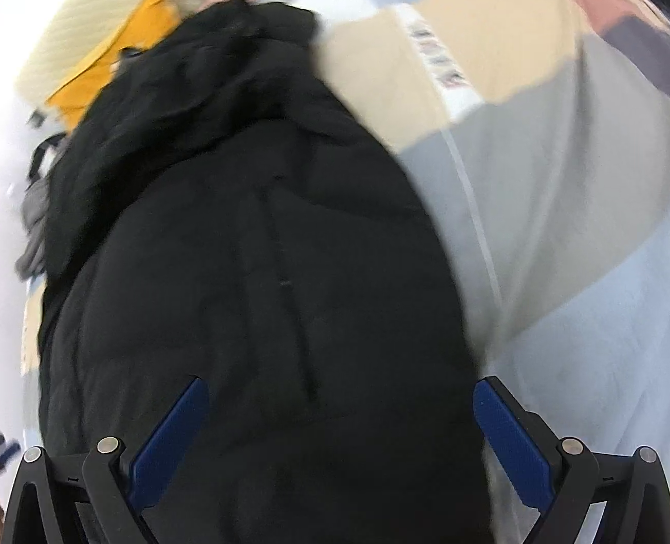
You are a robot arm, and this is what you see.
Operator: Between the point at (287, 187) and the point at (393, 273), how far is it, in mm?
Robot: 98 millimetres
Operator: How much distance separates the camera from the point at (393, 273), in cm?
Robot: 15.7 centimetres
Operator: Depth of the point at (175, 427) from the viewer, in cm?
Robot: 7.9 centimetres
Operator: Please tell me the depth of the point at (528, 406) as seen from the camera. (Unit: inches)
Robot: 4.9 inches
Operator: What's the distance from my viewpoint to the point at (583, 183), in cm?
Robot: 13.7 centimetres
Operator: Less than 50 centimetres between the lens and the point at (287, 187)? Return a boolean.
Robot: True
